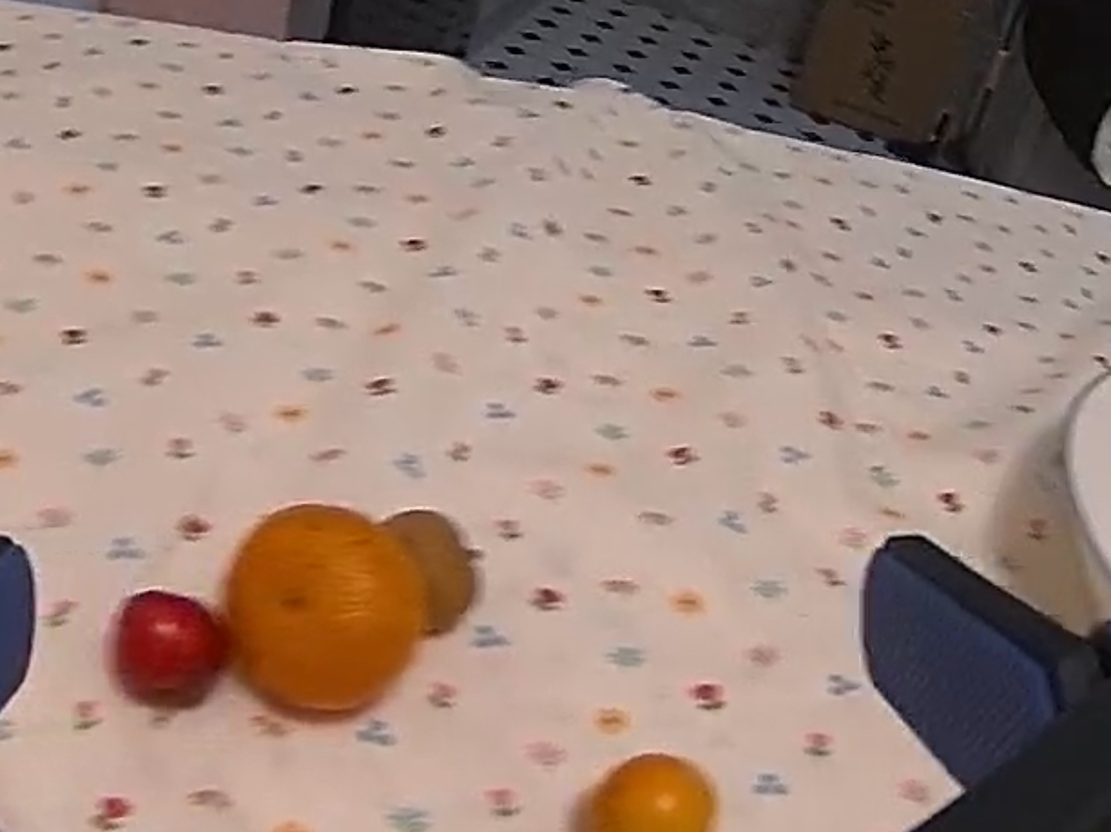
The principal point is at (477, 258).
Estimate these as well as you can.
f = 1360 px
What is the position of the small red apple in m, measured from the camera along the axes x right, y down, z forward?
-0.057, 0.082, 0.258

